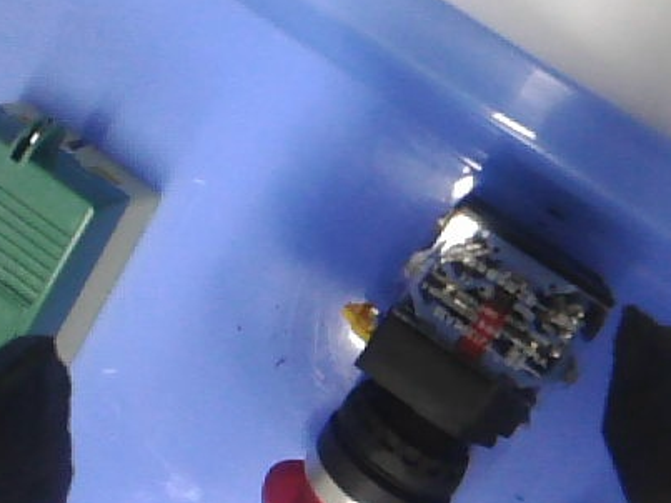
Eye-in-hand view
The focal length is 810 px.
From this vantage point, how far off is the push button near column 428, row 417? about 6.3 inches
farther from camera: the spot at column 645, row 172 or the blue plastic tray near column 303, row 49? the blue plastic tray near column 303, row 49
How far back from the lens is the spot at column 452, row 125? about 6.9 inches
Where along the depth axis is the spot at column 132, row 144, counting from the camera? about 7.9 inches
